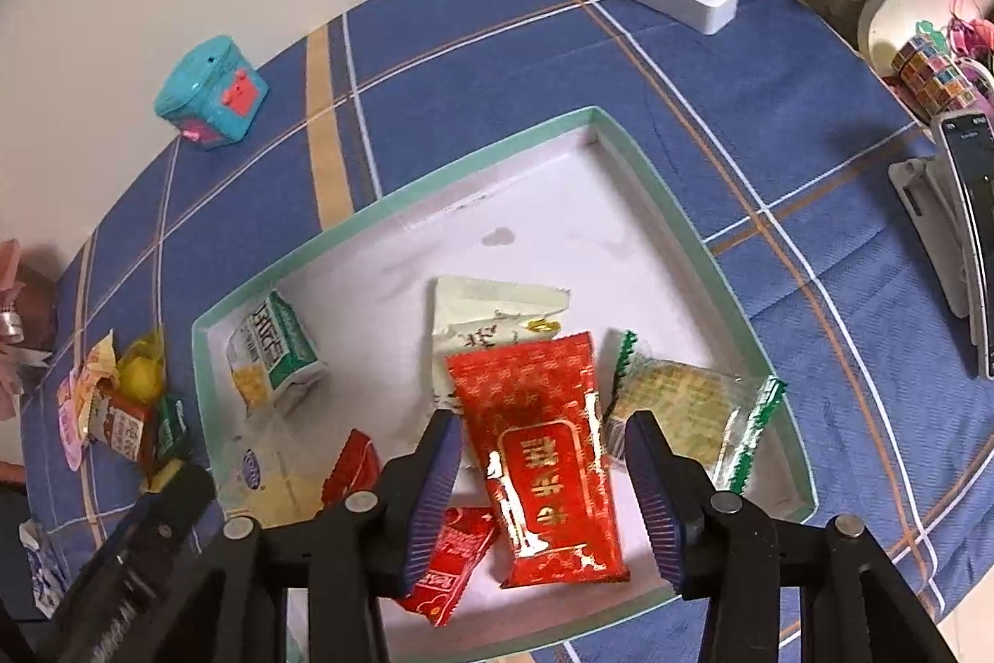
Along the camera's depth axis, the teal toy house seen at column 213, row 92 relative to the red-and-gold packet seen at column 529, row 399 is farther.
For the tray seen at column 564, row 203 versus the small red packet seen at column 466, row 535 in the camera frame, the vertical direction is up.
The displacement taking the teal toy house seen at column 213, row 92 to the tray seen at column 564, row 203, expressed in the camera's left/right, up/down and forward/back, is 28.8 centimetres to the right, 12.4 centimetres down and 2.2 centimetres back.
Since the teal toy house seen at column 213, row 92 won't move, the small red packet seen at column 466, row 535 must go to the left in the image to meet it.
